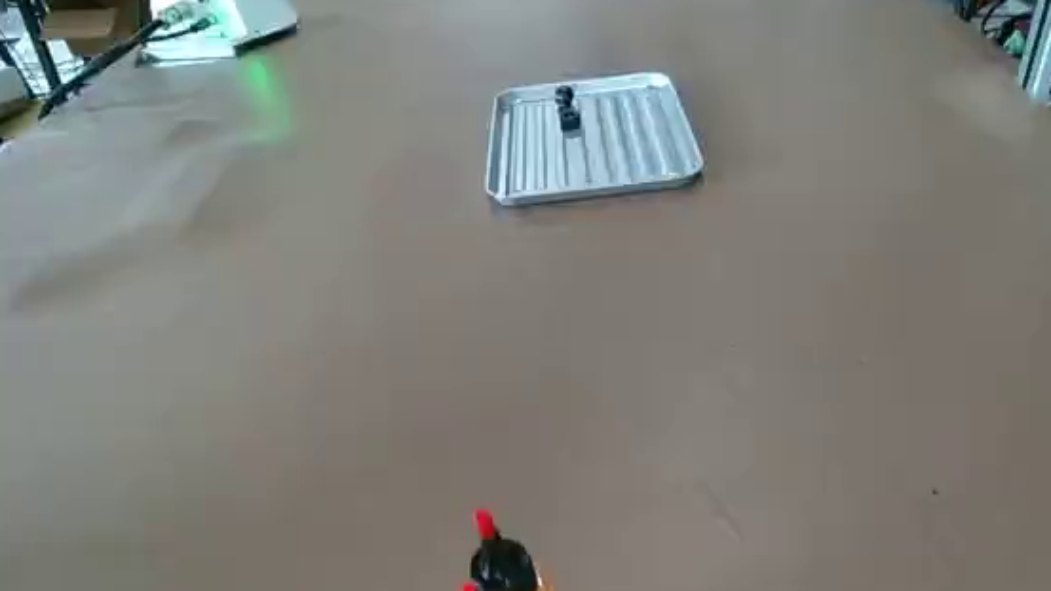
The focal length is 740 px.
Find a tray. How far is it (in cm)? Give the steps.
Position in the image: (631, 143)
Edges: (488, 149), (690, 127)
Size in the image = sqrt((690 - 488)**2 + (149 - 127)**2) = 203 px
Real size ~ 20.1 cm
Depth = focal length * real size / size in the image = 740 * 20.1 / 203 = 73.3 cm
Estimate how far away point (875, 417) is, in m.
0.431
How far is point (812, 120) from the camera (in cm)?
73.8
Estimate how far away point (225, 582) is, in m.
0.385
